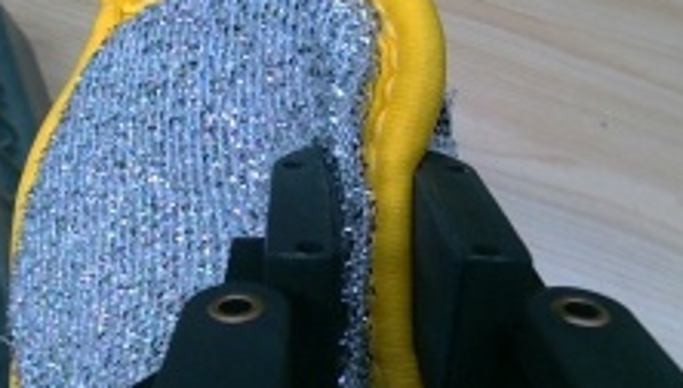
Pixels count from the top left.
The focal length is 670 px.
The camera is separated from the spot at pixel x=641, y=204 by 28.2 centimetres.
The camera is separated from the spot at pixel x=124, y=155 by 12.0 centimetres.
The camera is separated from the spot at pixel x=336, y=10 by 10.4 centimetres.
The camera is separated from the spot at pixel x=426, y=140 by 9.9 centimetres.
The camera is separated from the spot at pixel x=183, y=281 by 10.6 centimetres.
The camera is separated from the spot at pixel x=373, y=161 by 9.7 centimetres.
